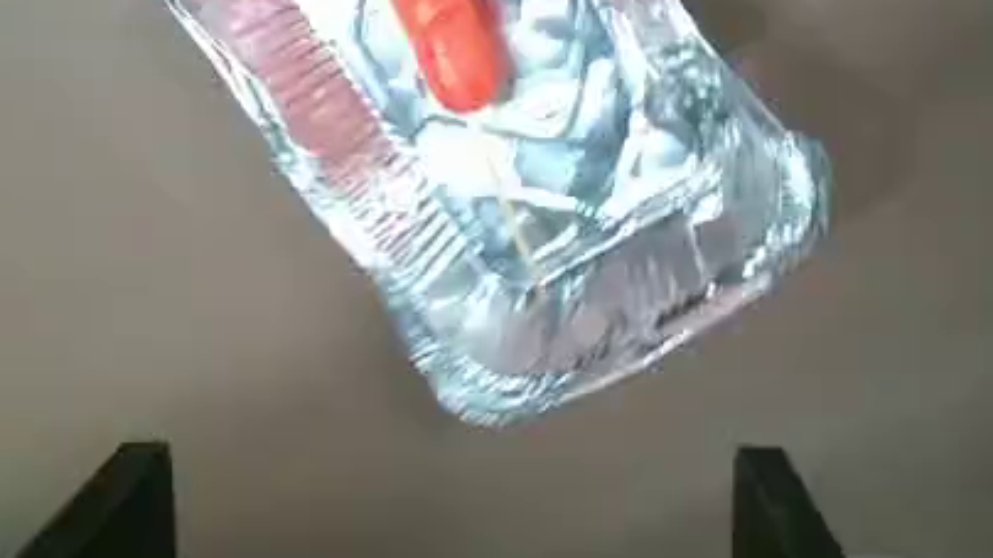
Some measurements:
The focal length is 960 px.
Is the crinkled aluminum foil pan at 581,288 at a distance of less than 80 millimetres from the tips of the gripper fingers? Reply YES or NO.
NO
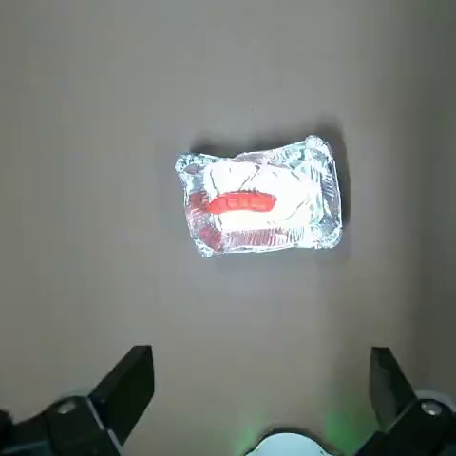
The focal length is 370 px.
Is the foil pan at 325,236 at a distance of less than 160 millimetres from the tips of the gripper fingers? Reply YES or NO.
NO
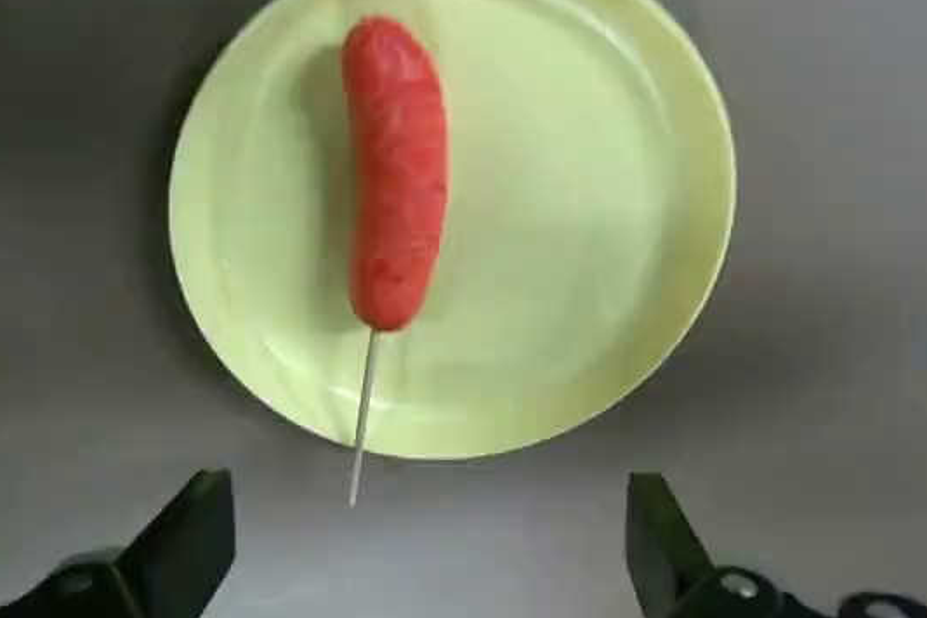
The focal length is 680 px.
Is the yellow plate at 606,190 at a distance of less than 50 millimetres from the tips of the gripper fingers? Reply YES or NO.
NO
